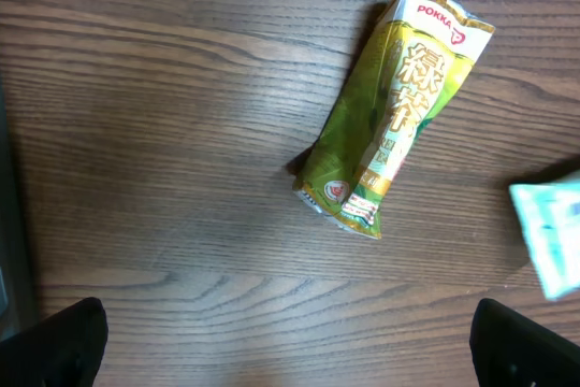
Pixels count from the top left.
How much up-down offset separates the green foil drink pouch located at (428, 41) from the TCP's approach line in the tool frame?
up by 6.5 cm

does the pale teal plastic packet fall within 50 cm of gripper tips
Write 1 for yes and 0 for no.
1

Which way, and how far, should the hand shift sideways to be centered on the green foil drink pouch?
right by 7.3 cm

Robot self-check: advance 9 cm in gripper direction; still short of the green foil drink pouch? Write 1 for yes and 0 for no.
1

